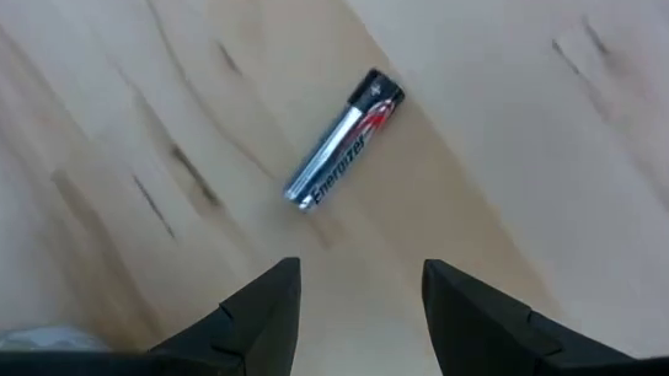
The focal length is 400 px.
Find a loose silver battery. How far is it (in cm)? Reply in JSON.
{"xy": [344, 140], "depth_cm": 13.0}
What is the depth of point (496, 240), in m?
0.135
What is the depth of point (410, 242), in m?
0.139
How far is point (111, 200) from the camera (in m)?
0.157
